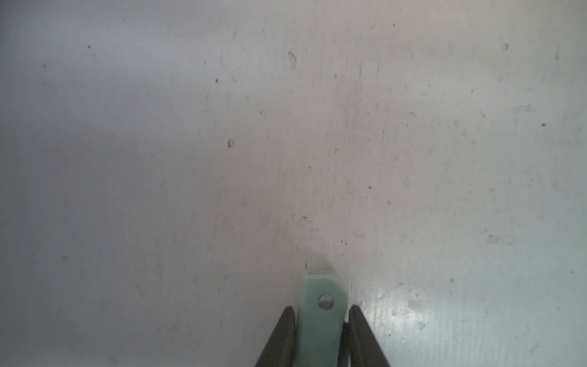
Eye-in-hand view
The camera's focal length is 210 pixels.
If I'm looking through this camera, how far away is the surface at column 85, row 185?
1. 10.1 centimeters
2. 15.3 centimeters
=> 1. 10.1 centimeters
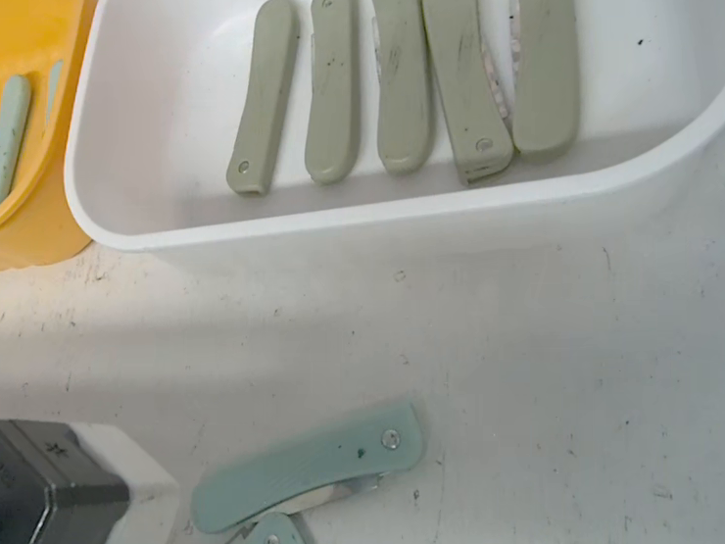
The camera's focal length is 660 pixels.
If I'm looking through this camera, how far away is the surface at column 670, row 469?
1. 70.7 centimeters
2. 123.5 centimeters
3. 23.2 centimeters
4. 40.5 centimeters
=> 3. 23.2 centimeters
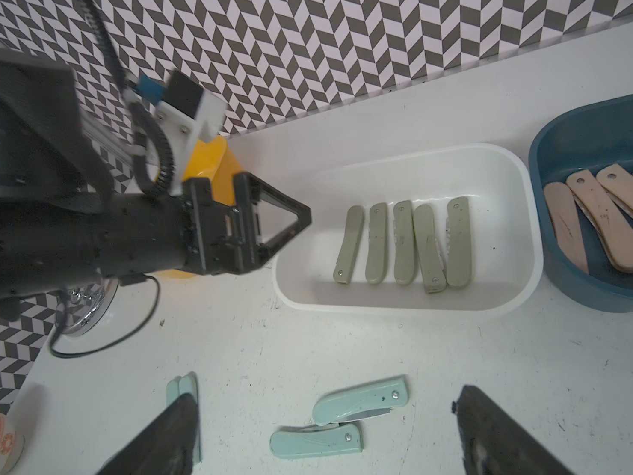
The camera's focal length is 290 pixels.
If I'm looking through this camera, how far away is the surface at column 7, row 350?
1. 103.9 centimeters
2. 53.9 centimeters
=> 2. 53.9 centimeters
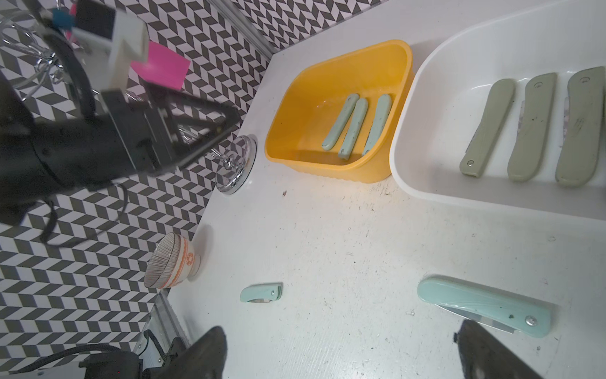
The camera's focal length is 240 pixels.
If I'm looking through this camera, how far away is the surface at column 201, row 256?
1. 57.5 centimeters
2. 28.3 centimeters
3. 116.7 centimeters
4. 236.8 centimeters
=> 1. 57.5 centimeters
